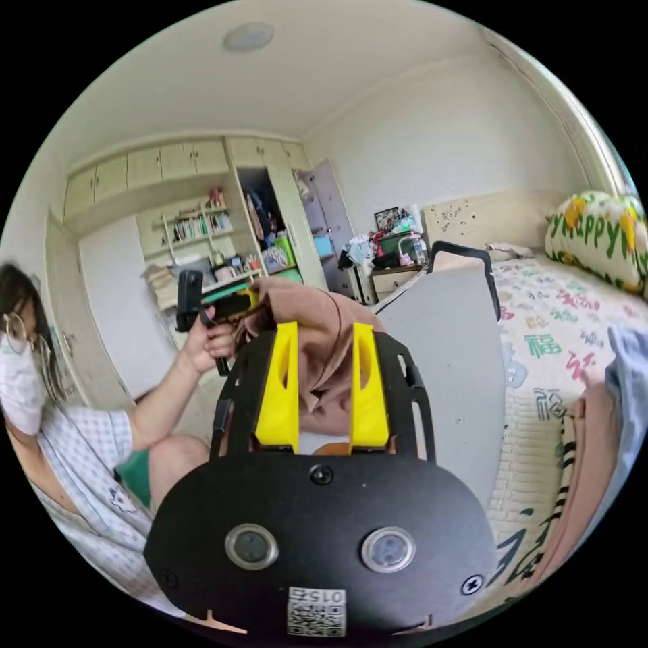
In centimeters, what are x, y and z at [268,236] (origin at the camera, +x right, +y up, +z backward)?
(-70.0, 119.6, -230.5)

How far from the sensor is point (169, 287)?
1.579 meters

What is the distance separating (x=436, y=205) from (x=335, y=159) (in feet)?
5.743

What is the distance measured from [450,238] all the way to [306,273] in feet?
6.300

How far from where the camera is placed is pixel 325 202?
9.033ft

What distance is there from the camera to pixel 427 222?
1889mm

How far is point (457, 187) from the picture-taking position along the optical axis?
4.892ft

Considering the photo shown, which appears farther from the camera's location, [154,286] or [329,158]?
[329,158]

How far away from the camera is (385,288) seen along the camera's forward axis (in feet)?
6.802

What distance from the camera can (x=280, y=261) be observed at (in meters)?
2.446

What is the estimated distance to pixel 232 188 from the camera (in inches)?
75.67

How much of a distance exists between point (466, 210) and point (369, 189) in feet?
4.403

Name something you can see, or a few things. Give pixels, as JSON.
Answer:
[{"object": "brown long sleeve", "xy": [324, 377]}]

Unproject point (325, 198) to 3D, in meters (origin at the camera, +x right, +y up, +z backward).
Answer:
(0.049, 2.109, -2.733)

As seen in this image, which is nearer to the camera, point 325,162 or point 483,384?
point 483,384

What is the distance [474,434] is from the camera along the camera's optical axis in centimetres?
18.9

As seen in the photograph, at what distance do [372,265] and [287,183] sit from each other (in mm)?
1728

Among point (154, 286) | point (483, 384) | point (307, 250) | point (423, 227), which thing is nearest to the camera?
point (483, 384)
